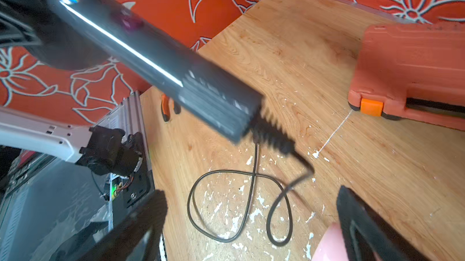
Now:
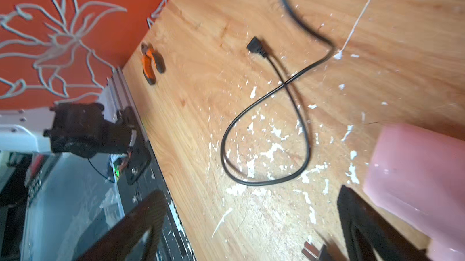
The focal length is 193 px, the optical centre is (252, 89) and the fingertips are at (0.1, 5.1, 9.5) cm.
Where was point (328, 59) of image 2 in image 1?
[308, 155]
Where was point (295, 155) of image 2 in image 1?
[270, 223]
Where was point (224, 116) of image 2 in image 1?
[222, 172]
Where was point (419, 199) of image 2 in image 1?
out of view
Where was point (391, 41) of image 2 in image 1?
[351, 158]
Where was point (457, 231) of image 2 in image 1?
out of view
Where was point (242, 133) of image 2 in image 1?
[234, 192]
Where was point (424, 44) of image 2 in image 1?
[370, 169]
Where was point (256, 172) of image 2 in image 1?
[238, 228]
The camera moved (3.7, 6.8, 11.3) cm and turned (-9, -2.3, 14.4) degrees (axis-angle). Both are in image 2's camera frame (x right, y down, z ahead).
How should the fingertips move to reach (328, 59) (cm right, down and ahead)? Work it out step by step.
In image 1: (308, 155)
Lens distortion: small, but non-square pixels can throw off triangulation
Depth by eye ≈ 27.7 cm
Right of the camera ≈ 10.9 cm
Down from the camera ≈ -4.0 cm
From the fingertips = (right, down, depth) - fingertips = (10.9, -4.0, 27.7) - (0.1, 5.1, 9.5) = (10.8, -9.1, 18.2) cm
Between the fingers? no
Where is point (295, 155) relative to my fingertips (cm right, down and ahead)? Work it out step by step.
In image 1: (270, 223)
Lens distortion: small, but non-square pixels can throw off triangulation
Depth by eye ≈ 25.8 cm
Right of the camera ≈ 5.7 cm
Down from the camera ≈ 8.2 cm
From the fingertips = (right, down, depth) - fingertips = (5.7, 8.2, 25.8) - (0.1, 5.1, 9.5) = (5.6, 3.1, 16.3) cm
Between the fingers? no
